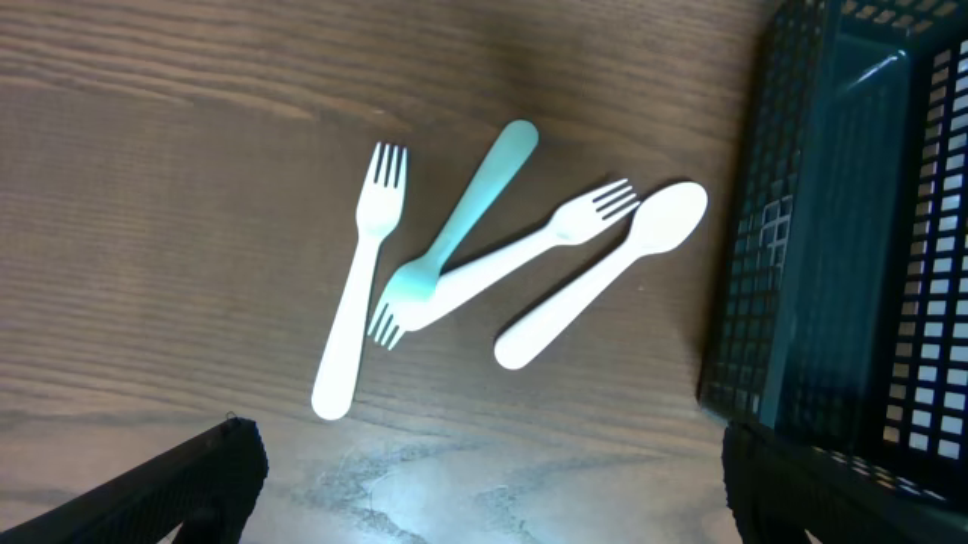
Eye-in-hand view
[request] what side of the white fork seen at column 359, row 287 is the gripper on, horizontally speaking, in this image?
[reply] Right.
[request] Is the perpendicular distance from the teal utensil seen at column 471, row 204 to the gripper's pointing axis greater than 4 cm? (Y/N)
[reply] N.
[request] Toward which side edge of the image should the white spoon seen at column 607, row 280 be moved to line up with the gripper?
[reply] Left.
